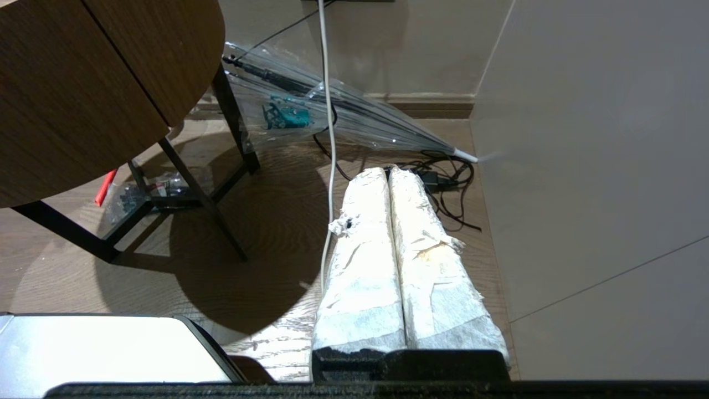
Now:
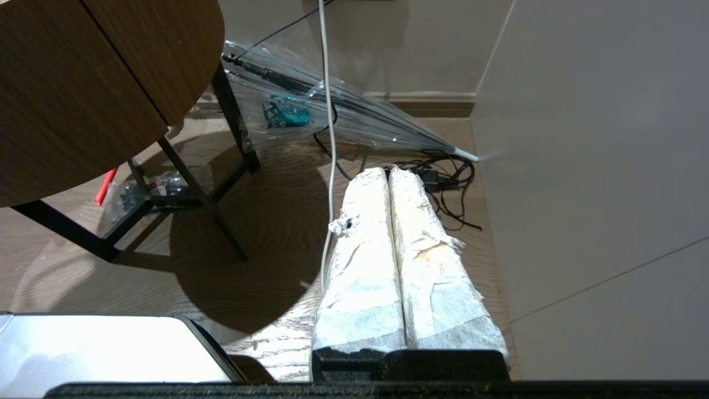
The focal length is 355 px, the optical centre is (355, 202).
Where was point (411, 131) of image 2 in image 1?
[410, 132]
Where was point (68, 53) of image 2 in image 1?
[70, 54]
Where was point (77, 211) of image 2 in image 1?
[77, 212]
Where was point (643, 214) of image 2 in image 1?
[641, 214]
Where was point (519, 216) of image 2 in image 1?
[519, 217]
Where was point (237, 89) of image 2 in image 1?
[237, 90]
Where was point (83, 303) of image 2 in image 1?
[83, 304]
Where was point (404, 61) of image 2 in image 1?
[404, 62]
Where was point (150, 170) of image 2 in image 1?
[150, 171]
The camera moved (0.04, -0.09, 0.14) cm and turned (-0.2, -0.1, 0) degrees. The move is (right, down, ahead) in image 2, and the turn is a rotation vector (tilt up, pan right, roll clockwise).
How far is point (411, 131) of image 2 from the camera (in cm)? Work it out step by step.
Match in image 1: (410, 132)
Lens distortion: small
Corrected for the turn = (410, 132) rotated by (0.2, 0.1, 0) degrees = (411, 131)
Disparity in x = 411 − 411 = 0 px, too small to triangulate
Estimated depth ≈ 80.7 cm
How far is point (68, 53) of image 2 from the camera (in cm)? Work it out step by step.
Match in image 1: (70, 54)
Lens distortion: small
Corrected for the turn = (70, 54) rotated by (0.2, 0.1, 0) degrees = (71, 53)
Disparity in x = 71 − 68 = 3 px, too small to triangulate
Estimated depth ≈ 24.9 cm
